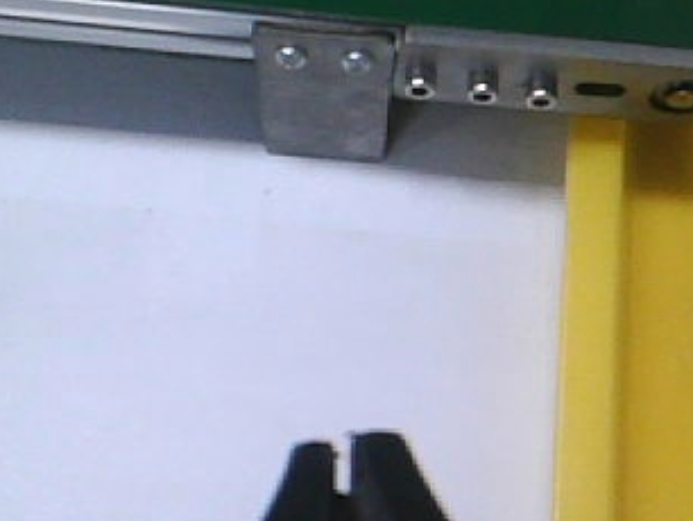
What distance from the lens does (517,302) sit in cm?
30.5

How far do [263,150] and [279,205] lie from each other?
0.017 m

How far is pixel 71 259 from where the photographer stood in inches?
12.04

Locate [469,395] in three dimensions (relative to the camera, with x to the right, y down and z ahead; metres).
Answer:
(0.033, 0.036, 0.296)

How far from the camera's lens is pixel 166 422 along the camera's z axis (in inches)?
11.50

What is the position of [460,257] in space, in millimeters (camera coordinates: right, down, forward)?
(32, -1, 309)

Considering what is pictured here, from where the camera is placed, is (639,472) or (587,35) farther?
(639,472)

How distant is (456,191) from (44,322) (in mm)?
119

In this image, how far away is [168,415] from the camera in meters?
0.292

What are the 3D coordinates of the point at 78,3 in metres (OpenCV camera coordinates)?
(-0.062, -0.059, 0.254)

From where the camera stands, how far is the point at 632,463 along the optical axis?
0.291m

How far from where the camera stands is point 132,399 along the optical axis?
29.4cm

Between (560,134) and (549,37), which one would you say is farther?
(560,134)

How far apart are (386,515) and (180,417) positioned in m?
0.203

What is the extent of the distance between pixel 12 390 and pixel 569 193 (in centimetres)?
15.3

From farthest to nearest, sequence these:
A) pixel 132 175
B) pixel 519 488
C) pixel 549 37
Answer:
1. pixel 132 175
2. pixel 519 488
3. pixel 549 37

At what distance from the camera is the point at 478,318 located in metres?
0.303

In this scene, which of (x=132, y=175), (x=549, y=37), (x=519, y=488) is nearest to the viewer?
(x=549, y=37)

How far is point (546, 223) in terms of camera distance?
31.3cm

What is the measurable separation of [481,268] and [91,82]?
0.125 meters

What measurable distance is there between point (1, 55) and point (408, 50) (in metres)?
0.135

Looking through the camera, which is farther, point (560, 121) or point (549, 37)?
point (560, 121)

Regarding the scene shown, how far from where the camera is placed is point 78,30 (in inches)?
10.24
